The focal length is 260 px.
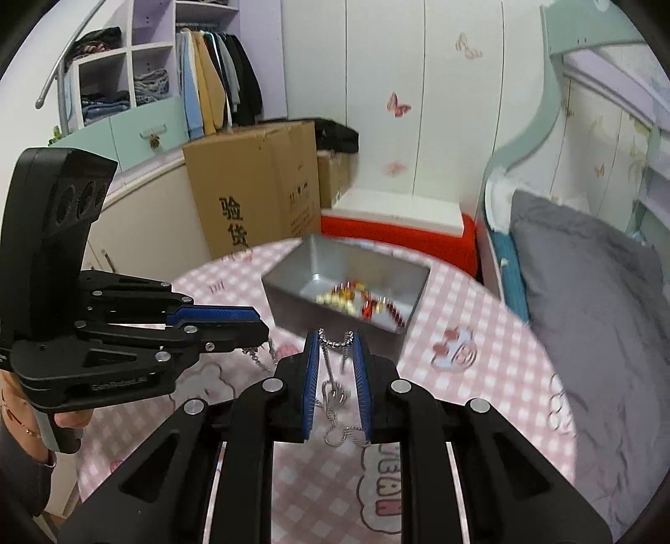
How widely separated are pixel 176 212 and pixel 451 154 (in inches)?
51.22

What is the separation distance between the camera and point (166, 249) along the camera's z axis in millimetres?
887

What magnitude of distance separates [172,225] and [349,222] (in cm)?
77.7

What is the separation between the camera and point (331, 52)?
968mm

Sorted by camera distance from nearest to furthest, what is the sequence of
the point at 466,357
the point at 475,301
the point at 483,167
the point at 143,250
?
the point at 466,357 < the point at 475,301 < the point at 143,250 < the point at 483,167

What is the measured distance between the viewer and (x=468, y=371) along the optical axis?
0.721 feet

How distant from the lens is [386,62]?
3.048 ft

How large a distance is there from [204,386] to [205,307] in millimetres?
128

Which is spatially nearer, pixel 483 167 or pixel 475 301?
pixel 475 301

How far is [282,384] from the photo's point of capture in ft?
0.255

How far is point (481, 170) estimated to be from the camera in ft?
3.623

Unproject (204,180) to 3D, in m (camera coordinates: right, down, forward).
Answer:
(-0.492, -0.351, 0.857)

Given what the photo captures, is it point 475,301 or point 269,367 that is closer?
point 269,367

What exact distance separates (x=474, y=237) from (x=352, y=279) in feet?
3.468

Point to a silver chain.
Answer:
[335, 341]

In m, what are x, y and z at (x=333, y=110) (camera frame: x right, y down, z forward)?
(-0.006, -0.863, 1.181)

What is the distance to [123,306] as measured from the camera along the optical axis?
0.117 m

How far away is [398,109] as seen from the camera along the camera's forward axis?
1071 millimetres
